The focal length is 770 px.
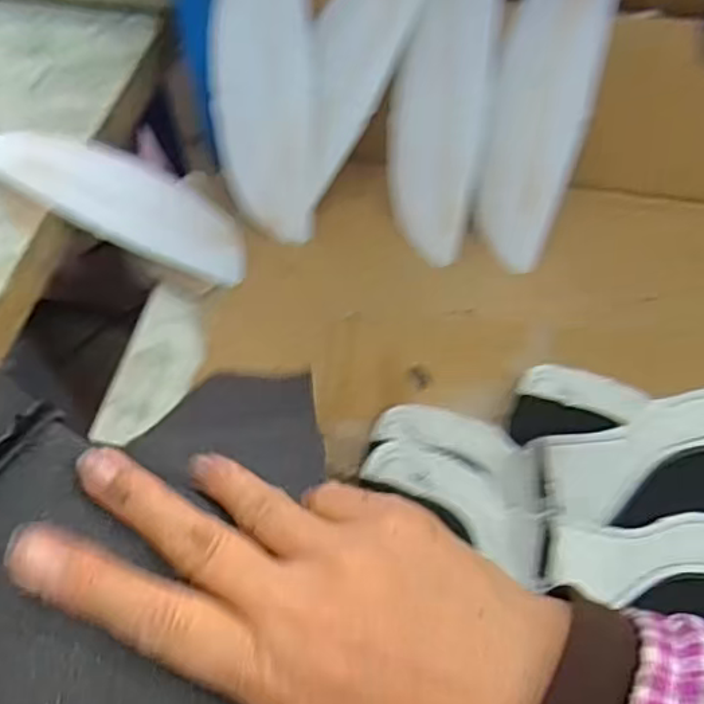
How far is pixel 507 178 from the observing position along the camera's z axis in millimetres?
599

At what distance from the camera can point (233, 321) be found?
1.947ft

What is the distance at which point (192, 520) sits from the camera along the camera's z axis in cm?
23.6

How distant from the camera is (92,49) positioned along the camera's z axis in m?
0.72

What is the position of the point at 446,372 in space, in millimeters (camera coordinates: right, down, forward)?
(66, 16, 548)

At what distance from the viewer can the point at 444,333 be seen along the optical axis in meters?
0.57

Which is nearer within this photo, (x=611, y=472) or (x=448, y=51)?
(x=611, y=472)

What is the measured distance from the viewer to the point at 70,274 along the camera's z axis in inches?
39.40

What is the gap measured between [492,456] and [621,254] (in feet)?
0.79

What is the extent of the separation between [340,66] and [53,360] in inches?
23.16

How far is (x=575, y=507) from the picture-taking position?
411 millimetres

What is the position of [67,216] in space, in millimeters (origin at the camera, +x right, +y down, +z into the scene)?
(-213, -99, 592)

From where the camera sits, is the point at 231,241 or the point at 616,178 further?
the point at 616,178

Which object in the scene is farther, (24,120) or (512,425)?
(24,120)

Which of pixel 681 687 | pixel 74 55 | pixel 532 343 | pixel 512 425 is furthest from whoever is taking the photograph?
pixel 74 55

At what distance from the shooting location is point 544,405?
0.50 meters

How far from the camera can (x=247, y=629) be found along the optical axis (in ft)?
0.70

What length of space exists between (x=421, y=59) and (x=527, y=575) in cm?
38.7

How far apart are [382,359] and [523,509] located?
162mm

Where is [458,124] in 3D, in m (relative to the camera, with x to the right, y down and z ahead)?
(0.078, -0.164, 0.594)

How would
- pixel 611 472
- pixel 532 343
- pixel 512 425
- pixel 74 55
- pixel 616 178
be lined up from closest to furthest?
pixel 611 472 < pixel 512 425 < pixel 532 343 < pixel 74 55 < pixel 616 178

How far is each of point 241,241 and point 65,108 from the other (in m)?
0.20

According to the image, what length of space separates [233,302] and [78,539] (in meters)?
0.40
